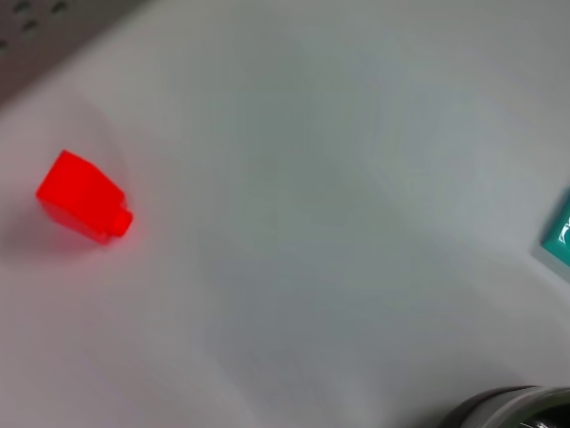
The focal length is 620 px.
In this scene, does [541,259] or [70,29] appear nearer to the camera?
[70,29]

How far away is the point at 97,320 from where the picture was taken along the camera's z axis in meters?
0.202

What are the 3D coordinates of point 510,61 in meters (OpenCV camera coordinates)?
(0.091, -0.062, 0.257)

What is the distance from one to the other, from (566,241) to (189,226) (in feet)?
0.446

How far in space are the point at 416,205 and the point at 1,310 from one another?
0.147 m

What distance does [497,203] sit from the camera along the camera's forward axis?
0.786 ft

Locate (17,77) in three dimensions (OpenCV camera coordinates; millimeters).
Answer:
(-84, -43, 197)

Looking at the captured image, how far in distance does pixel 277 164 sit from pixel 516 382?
114 millimetres

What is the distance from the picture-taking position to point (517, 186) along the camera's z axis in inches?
9.56

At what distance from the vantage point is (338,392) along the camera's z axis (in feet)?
0.692

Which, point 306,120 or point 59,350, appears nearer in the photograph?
point 59,350

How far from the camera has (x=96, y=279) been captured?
0.674ft

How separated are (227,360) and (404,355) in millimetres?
61

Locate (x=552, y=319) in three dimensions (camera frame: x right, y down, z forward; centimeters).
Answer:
(9.7, 3.8, 23.2)

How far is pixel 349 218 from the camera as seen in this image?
0.227 m

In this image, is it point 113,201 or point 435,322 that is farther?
point 435,322

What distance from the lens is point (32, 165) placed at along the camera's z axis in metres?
0.211

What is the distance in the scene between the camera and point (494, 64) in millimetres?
255

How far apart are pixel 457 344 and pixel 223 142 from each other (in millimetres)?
110

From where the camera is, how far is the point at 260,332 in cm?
21.1

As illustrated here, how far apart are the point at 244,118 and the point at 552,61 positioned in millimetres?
130
